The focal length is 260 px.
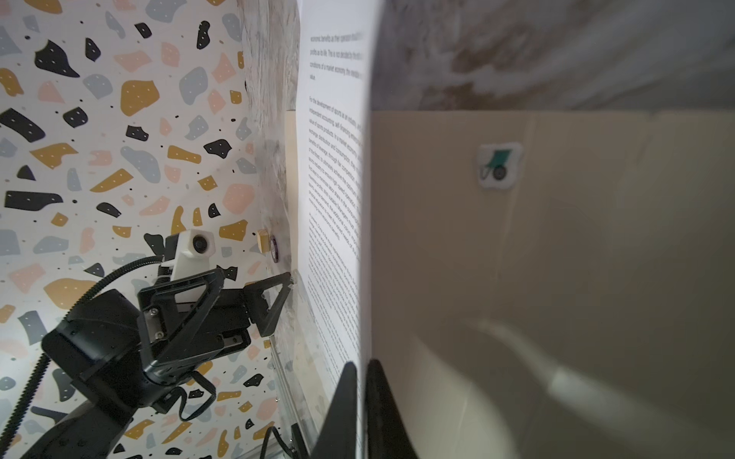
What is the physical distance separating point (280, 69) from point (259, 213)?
13.71 inches

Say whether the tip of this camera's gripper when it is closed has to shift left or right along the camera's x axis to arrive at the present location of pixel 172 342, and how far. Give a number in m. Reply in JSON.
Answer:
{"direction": "left", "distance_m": 0.160}

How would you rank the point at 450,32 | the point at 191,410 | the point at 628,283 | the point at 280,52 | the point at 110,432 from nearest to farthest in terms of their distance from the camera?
the point at 628,283
the point at 450,32
the point at 280,52
the point at 110,432
the point at 191,410

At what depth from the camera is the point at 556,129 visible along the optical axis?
0.186ft

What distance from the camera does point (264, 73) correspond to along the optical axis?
0.301 metres

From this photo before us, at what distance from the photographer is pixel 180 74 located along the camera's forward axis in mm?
434

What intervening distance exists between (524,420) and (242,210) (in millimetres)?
544

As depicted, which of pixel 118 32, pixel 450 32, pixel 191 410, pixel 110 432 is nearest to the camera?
pixel 450 32

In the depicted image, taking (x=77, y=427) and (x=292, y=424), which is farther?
(x=292, y=424)

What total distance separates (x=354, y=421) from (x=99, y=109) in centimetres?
56.7

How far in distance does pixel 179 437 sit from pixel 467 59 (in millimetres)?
805

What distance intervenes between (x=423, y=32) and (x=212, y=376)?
70.1 centimetres

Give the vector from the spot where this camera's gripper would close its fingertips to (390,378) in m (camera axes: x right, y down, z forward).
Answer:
(0.016, 0.024, 0.040)

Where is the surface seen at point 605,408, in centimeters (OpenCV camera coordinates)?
(5.2, 3.7, 5.5)

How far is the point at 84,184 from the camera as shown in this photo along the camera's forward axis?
0.409 metres

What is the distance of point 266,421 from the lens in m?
0.657

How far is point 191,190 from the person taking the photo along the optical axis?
1.567 ft

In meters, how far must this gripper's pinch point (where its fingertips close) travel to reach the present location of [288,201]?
0.215

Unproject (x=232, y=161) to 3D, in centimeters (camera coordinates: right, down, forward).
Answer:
(-25.1, -11.9, 49.8)

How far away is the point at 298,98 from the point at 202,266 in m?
0.224

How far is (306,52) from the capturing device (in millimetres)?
166

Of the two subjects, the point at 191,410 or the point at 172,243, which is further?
the point at 191,410

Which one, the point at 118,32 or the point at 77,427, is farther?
the point at 118,32

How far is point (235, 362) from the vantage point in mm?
584

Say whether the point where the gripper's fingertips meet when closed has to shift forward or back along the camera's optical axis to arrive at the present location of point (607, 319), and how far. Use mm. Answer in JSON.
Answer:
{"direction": "back", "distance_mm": 41}

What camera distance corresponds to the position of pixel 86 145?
0.400 metres

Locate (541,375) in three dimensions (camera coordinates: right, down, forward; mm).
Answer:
(46, 36, 66)
